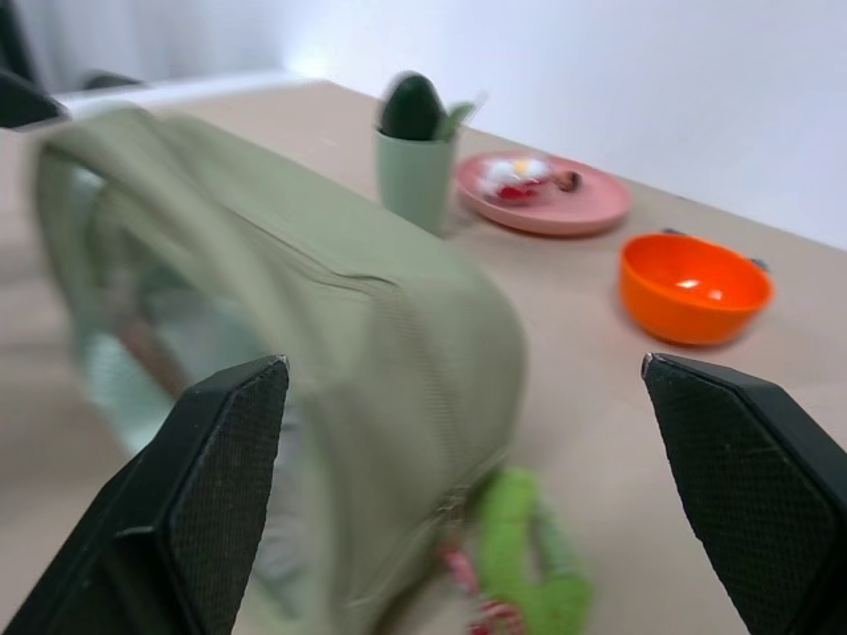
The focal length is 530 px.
For my lab report, what is the width of the dark avocado @ column 413, row 111? Give it in cm. Tell me briefly. -> Around 4.7 cm across.
What is the depth value of the dark avocado @ column 413, row 111? Give it in cm. Tell me briefly. -> Around 43.0 cm.
Give me the range from the camera to the green plush keychain @ column 553, row 605. Give it in cm. Tell me briefly. -> 22.3 cm, roughly.
How far off is the green plush keychain @ column 553, row 605 from the dark avocado @ column 413, row 111? Give it in cm. Tell me briefly. -> 36.3 cm
